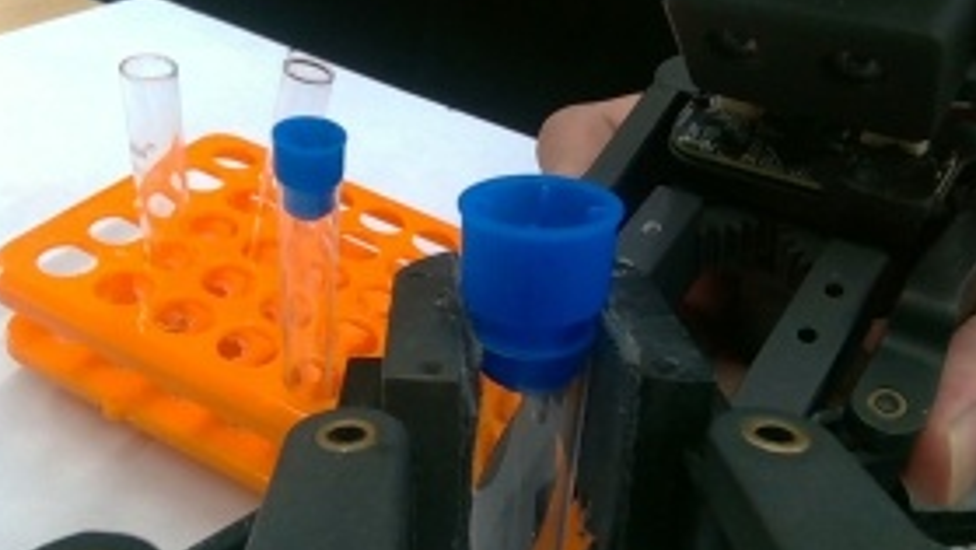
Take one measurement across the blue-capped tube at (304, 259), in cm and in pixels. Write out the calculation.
Physical size ≈ 1.3 cm
Opposite edges: (281, 259), (337, 259)
Size in the image = 337 - 281 = 56 px
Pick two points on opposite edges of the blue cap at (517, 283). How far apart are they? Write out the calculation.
Physical size ≈ 1.7 cm
Opposite edges: (463, 283), (610, 283)
Size in the image = 610 - 463 = 147 px
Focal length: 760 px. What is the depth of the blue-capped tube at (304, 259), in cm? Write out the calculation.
Depth = focal length · physical size / size in the image = 760 · 1.3 / 56 = 17.6 cm
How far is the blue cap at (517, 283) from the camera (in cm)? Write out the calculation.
Depth = focal length · physical size / size in the image = 760 · 1.7 / 147 = 8.8 cm
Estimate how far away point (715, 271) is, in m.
0.16
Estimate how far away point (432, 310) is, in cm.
9.5
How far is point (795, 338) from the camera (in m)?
0.12
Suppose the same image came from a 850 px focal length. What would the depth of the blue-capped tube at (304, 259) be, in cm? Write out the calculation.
Depth = focal length · physical size / size in the image = 850 · 1.3 / 56 = 19.7 cm
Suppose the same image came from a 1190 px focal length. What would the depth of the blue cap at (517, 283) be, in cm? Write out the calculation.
Depth = focal length · physical size / size in the image = 1190 · 1.7 / 147 = 13.8 cm
